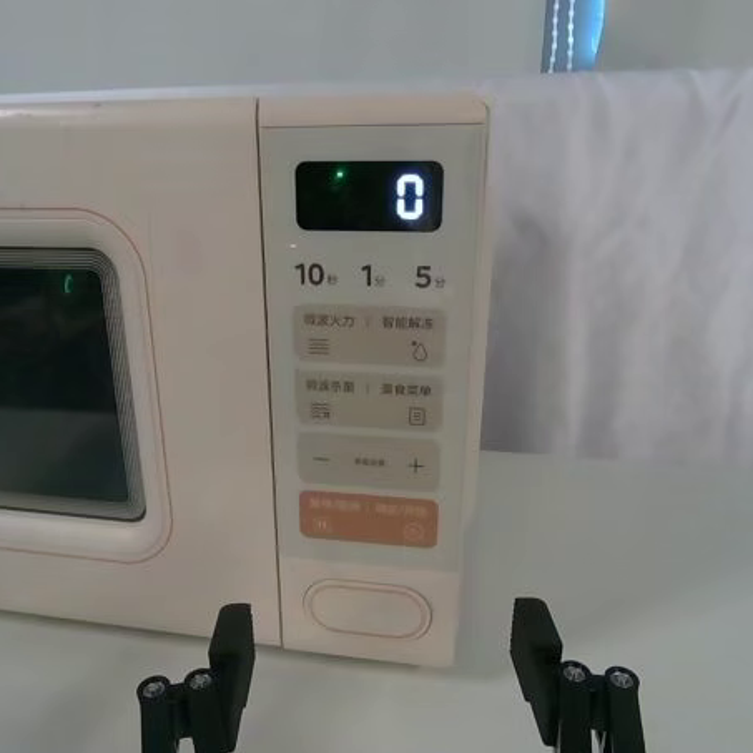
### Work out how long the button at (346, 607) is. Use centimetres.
Somewhere around 5.7 centimetres.

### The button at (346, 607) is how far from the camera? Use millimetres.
It's roughly 293 millimetres from the lens.

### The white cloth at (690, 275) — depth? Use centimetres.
It's 55.8 centimetres away.

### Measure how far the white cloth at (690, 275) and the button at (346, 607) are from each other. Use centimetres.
The distance is about 44.4 centimetres.

